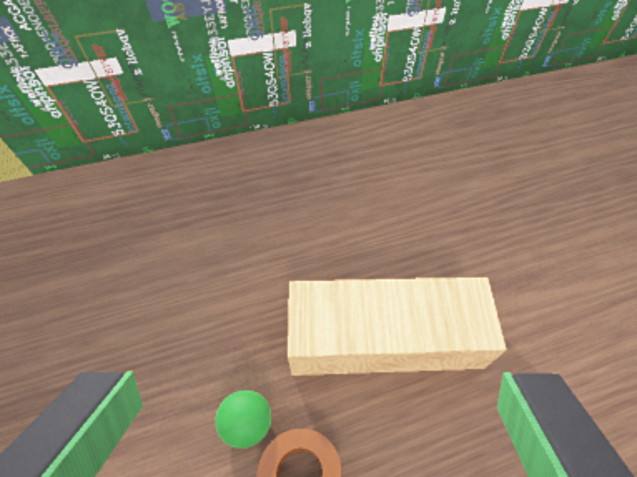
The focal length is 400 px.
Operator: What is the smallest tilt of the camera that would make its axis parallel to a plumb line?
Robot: 35°
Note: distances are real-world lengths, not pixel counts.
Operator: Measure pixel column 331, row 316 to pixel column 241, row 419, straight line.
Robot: 96 millimeters
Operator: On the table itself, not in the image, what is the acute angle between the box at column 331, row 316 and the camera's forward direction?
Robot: 90°
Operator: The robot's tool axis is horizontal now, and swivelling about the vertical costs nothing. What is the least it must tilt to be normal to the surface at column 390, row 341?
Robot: 90°
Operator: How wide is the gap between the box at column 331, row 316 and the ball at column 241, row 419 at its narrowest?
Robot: 29 millimeters
